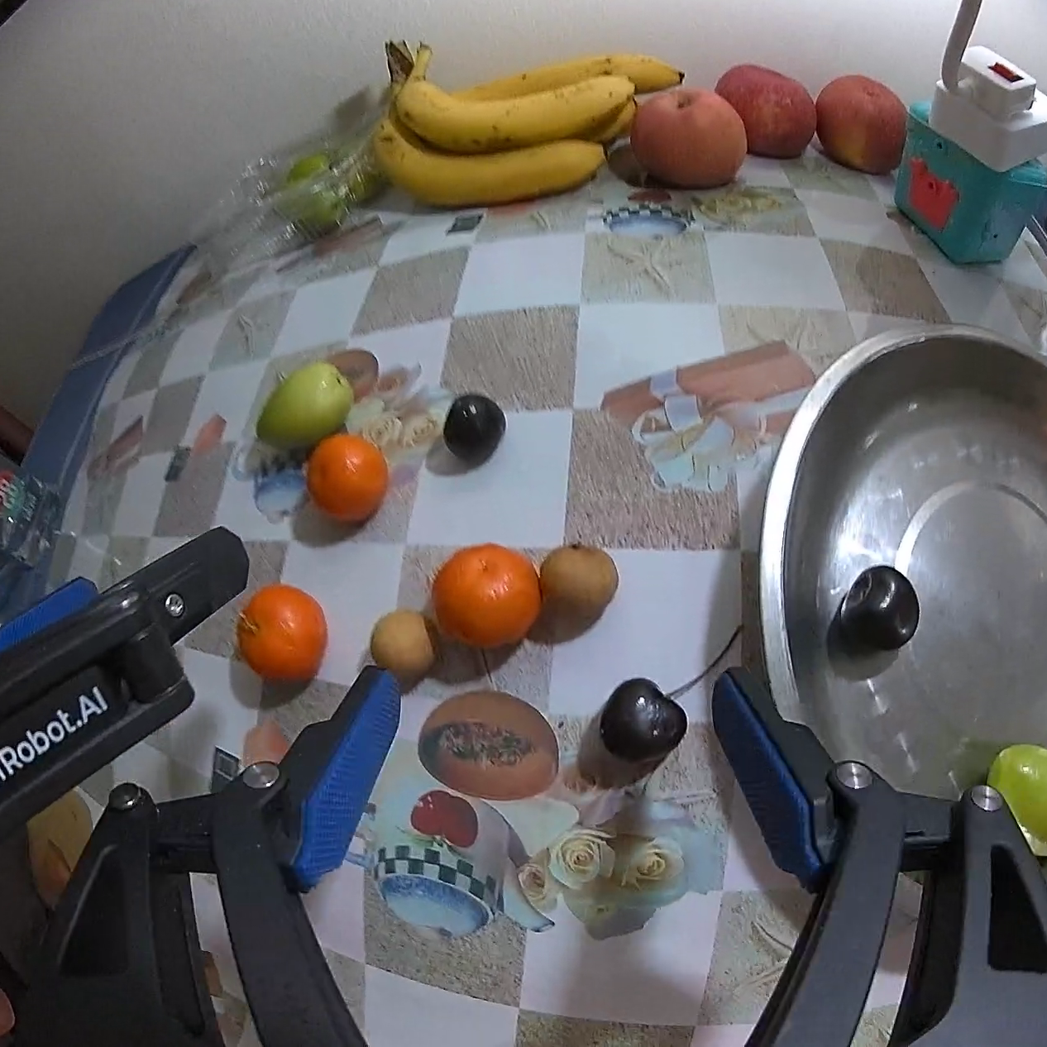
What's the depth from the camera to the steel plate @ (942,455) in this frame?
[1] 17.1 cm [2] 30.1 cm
1
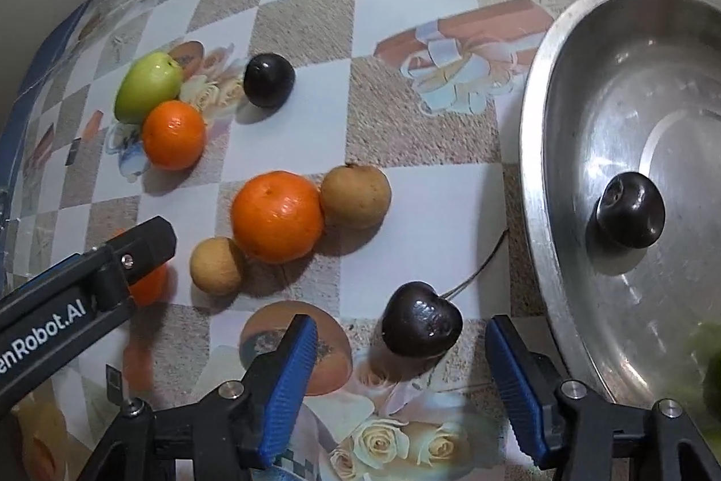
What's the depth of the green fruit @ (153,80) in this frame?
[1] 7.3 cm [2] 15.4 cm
2
